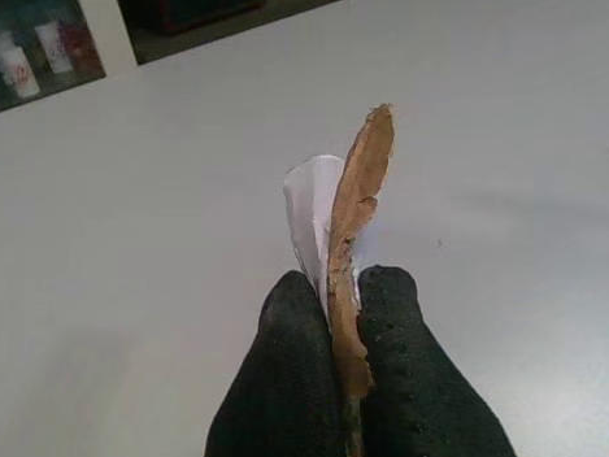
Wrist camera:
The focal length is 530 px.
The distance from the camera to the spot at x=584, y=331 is 0.20 meters.
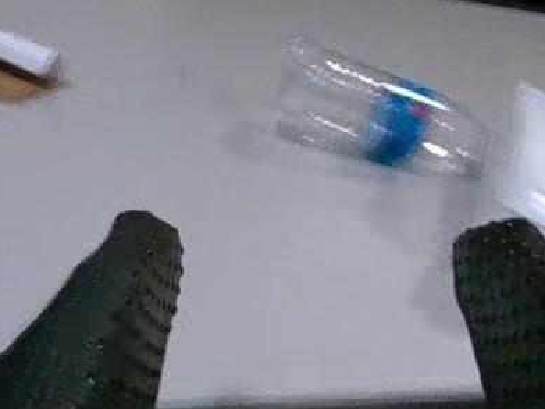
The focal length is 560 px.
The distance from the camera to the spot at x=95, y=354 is 0.06 meters.
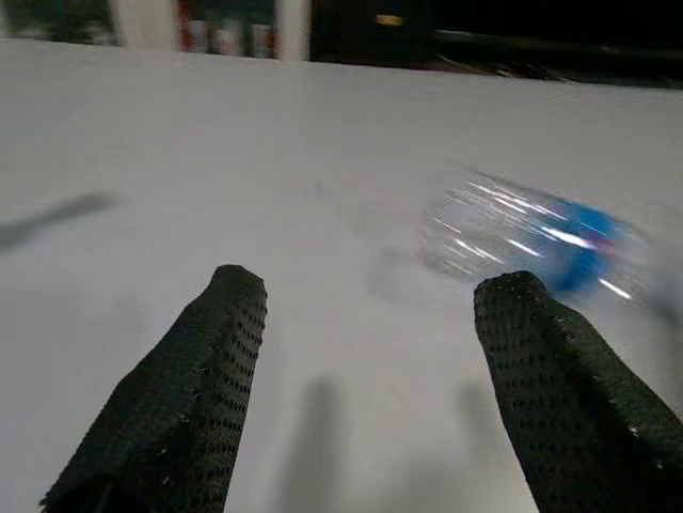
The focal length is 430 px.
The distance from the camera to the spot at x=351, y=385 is 0.18 meters.
